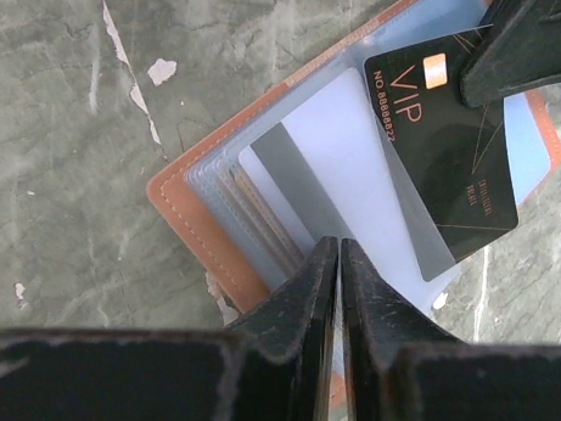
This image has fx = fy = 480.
<question>sideways move needed to align with the dark VIP card at (x=449, y=144) in metres?</question>
<answer>0.038 meters right</answer>
<question>Advance the TCP 0.06 meters along its approach direction: would it remain short of the dark VIP card at (x=449, y=144)? True or false?</question>
<answer>false</answer>
